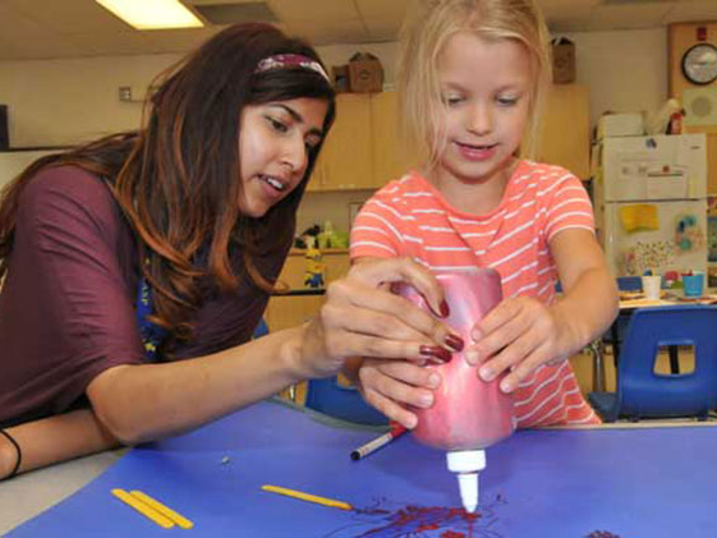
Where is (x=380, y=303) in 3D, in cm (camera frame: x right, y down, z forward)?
(2, 3, 59)

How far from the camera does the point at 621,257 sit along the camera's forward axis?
5.29 m

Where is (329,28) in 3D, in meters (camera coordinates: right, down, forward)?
(-0.24, -1.95, 5.89)

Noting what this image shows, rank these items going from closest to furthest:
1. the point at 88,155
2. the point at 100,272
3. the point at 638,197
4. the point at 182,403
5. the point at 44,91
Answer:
the point at 182,403, the point at 100,272, the point at 88,155, the point at 638,197, the point at 44,91

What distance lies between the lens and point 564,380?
1.12 metres

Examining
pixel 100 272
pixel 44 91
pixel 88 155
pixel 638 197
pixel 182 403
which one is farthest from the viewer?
pixel 44 91

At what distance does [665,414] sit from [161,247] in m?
1.91

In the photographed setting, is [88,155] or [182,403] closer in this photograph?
[182,403]

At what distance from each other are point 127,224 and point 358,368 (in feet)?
1.50

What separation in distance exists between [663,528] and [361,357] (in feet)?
1.03

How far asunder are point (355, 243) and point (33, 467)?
51cm

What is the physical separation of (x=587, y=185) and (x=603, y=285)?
5393 mm

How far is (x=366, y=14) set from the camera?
18.1ft

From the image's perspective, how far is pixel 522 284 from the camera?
1071mm

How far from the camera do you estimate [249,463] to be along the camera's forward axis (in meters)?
0.89

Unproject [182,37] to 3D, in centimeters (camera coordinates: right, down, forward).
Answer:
(-146, -191, 603)

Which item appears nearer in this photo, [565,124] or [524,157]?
[524,157]

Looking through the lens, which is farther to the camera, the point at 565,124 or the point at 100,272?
the point at 565,124

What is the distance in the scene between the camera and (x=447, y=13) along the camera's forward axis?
97 cm

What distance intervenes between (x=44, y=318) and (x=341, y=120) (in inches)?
204

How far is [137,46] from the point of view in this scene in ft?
20.7

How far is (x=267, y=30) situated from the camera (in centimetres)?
118

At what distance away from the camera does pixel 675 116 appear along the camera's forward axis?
518 cm
